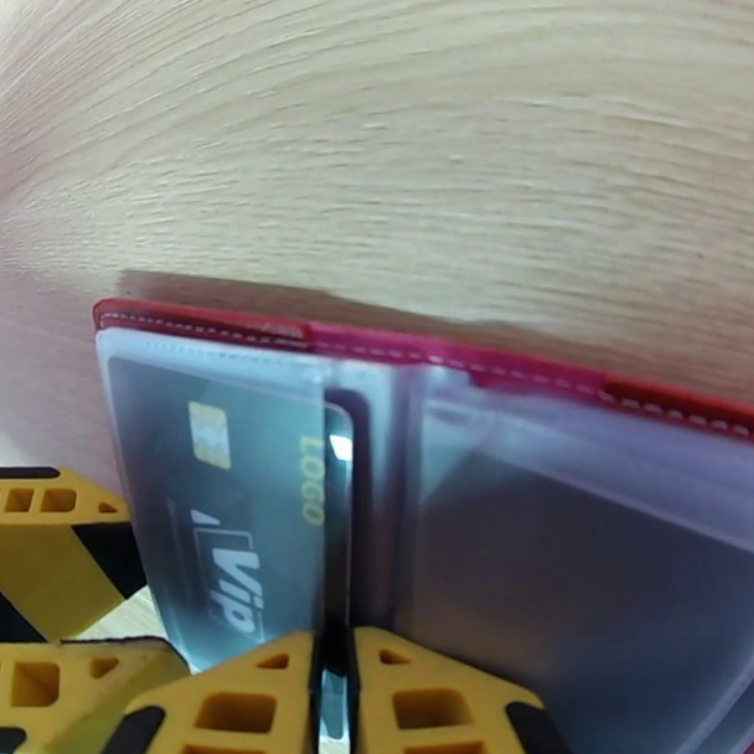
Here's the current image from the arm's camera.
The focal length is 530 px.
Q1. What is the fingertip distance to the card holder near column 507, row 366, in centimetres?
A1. 6.1 centimetres.

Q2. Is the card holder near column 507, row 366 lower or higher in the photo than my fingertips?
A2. Higher.

